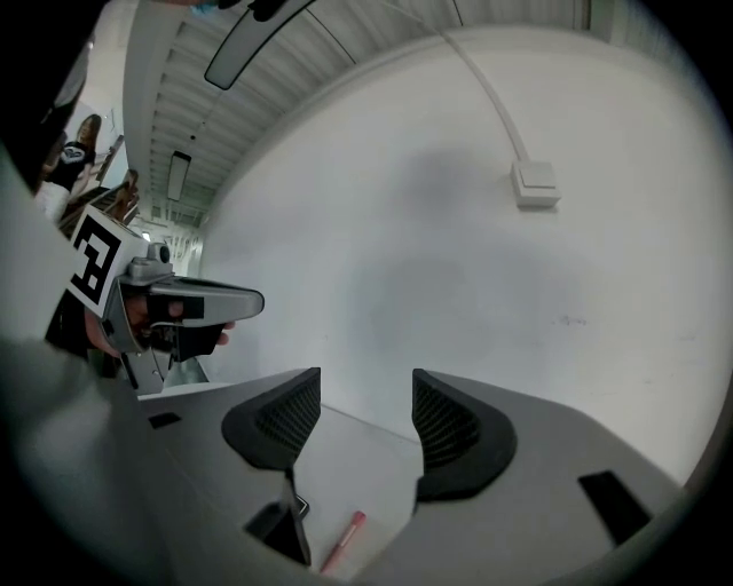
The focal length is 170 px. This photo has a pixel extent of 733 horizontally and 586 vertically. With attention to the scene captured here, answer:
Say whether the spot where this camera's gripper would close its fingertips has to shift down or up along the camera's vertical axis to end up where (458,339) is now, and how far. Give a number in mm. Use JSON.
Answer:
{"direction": "down", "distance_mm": 47}

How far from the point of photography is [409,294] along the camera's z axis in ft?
1.236

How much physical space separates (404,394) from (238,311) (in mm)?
380

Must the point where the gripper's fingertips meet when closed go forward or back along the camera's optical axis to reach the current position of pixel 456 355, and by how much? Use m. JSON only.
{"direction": "forward", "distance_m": 0.211}

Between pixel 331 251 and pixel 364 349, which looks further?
pixel 331 251

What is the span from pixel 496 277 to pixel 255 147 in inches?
79.19

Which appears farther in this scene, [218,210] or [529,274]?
[218,210]

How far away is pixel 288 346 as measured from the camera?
0.596 m

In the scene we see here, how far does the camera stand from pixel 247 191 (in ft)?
3.317

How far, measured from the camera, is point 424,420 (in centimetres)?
7.4

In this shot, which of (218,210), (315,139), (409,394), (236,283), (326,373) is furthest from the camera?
(218,210)

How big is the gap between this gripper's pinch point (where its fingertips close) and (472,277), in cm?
30.3

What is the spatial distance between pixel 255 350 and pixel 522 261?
1031mm

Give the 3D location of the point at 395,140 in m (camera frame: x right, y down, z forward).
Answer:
(0.079, -0.440, 0.415)

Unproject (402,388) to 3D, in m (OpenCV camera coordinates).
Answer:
(0.079, 0.233, 0.371)

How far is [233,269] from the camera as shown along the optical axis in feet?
3.222

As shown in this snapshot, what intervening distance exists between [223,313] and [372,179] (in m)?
0.484

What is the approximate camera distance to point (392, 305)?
396 millimetres

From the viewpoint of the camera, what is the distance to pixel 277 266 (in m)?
0.663

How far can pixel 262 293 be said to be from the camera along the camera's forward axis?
2.362 ft

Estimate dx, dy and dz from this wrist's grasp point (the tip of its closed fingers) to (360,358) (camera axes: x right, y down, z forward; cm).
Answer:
(-1.6, 12.8, 32.7)

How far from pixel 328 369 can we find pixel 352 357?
107mm

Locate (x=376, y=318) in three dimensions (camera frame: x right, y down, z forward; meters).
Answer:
(0.018, 0.071, 0.416)

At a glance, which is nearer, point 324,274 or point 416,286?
point 416,286

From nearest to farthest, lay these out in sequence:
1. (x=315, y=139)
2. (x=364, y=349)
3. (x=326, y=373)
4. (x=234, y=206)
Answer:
1. (x=364, y=349)
2. (x=326, y=373)
3. (x=315, y=139)
4. (x=234, y=206)

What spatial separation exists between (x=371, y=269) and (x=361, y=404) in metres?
0.367

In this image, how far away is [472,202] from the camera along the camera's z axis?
313 mm
